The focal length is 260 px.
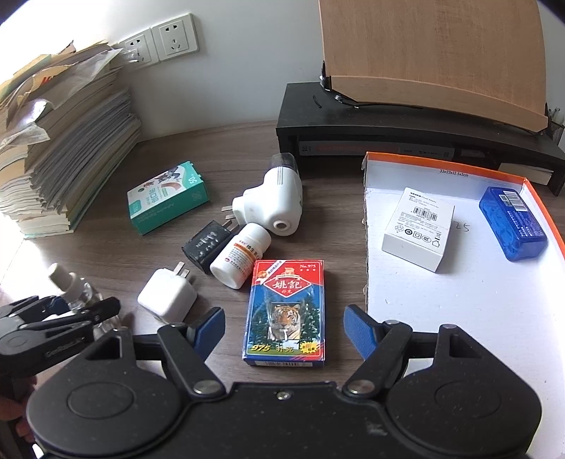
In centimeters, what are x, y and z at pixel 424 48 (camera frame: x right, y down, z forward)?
(18.5, -26.2, 23.4)

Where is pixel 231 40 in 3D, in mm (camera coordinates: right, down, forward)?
(-94, -364, 353)

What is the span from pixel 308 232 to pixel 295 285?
0.077 metres

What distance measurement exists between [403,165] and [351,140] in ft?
0.311

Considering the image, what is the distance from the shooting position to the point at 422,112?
27.9 centimetres

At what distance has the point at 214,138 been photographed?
44.2cm

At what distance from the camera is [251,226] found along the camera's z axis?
0.242m

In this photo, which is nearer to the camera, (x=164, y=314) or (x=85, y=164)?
(x=164, y=314)

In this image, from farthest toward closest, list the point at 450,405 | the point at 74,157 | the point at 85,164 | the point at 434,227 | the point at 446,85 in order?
the point at 85,164 > the point at 74,157 > the point at 446,85 > the point at 434,227 > the point at 450,405

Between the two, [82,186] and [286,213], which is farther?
[82,186]

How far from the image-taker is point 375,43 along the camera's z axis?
24.6 centimetres

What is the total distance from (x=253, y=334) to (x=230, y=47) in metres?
0.462

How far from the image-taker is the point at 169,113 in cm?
46.9

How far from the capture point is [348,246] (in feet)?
0.831

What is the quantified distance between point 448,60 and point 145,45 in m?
0.518

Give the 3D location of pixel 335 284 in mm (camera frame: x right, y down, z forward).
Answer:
(45, 33, 228)

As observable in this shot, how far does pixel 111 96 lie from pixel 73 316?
44.9 cm

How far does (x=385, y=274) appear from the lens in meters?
0.225

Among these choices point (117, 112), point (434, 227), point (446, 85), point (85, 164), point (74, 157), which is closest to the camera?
point (434, 227)

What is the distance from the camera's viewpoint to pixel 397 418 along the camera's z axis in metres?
0.043

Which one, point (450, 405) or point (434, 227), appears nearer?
point (450, 405)

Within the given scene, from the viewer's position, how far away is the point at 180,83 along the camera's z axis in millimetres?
417

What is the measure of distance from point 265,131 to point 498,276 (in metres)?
0.417
